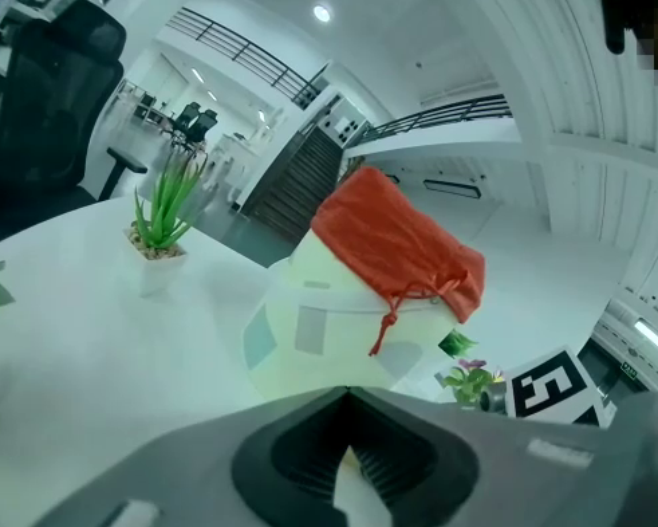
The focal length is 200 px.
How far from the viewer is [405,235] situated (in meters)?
0.119

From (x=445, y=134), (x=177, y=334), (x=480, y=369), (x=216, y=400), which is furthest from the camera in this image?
(x=445, y=134)

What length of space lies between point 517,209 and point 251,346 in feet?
10.832

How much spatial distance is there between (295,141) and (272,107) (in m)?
2.864

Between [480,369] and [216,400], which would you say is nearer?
[216,400]

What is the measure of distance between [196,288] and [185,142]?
479.3 centimetres

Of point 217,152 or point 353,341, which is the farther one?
point 217,152

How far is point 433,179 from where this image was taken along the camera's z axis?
10.023 feet

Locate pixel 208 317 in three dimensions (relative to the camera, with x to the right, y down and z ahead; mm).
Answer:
(-127, 53, 191)

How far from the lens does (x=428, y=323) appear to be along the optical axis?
12.5 cm

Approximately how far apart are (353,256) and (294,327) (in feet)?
0.223

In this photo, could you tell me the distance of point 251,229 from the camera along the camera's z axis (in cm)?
232.8

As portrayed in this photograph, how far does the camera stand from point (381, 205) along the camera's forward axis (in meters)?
0.128

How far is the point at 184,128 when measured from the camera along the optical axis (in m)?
3.207

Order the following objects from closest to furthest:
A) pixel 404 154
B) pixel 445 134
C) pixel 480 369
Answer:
pixel 480 369, pixel 445 134, pixel 404 154

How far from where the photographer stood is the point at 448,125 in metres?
2.174

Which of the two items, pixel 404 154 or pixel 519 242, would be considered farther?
pixel 404 154

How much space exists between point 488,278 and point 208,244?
2726 millimetres

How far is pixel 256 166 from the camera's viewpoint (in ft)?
7.846

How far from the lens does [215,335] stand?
6.95 inches

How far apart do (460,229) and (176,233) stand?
3.257 metres

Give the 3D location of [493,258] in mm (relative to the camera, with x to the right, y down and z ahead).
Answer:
(2047, -115, 2074)

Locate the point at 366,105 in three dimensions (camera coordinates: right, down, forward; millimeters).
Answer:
(913, -4234, 4662)
